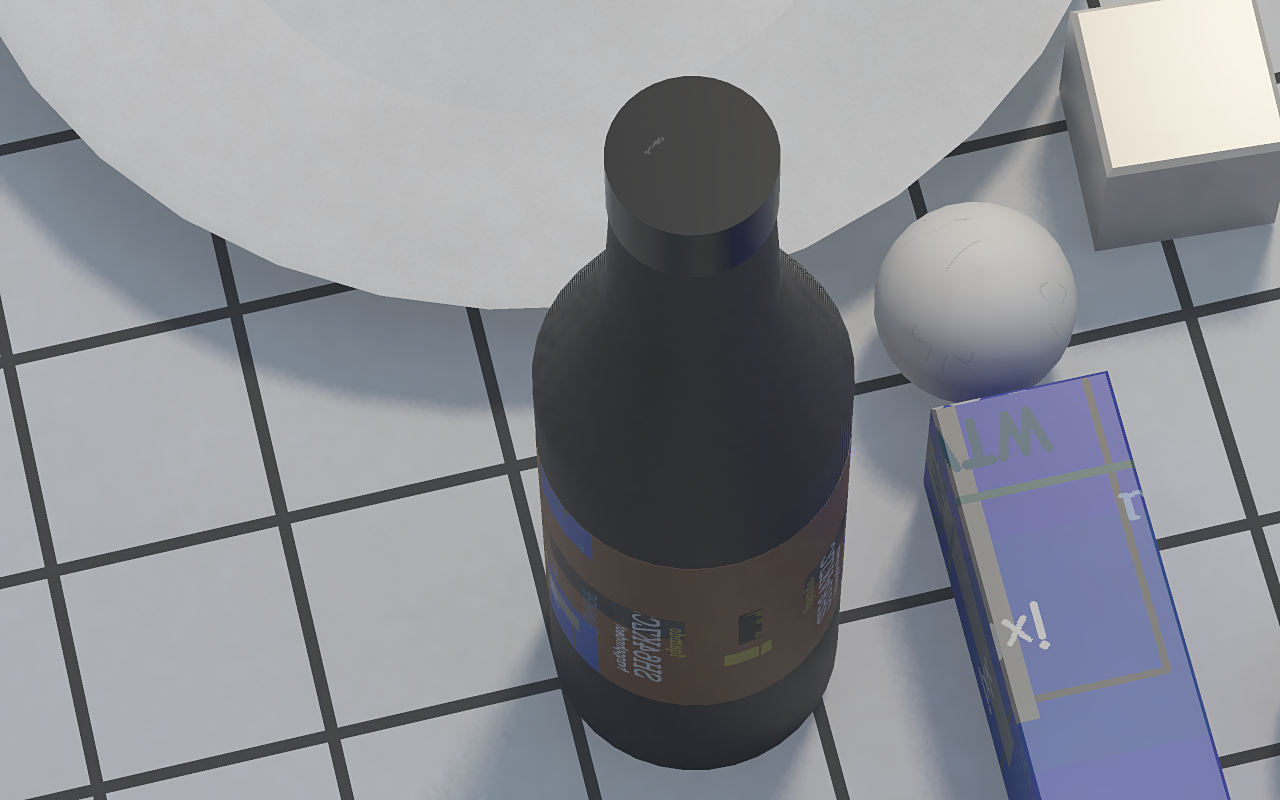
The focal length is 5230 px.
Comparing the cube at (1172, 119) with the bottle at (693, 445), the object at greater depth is the cube.
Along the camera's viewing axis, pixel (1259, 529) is 110 centimetres out.
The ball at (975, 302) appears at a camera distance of 108 centimetres.
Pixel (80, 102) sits 112 centimetres from the camera.
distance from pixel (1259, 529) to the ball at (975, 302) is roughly 8 centimetres
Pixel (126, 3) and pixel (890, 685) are 23 centimetres apart.
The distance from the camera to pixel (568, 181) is 113 centimetres.
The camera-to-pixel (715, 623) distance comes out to 101 centimetres.
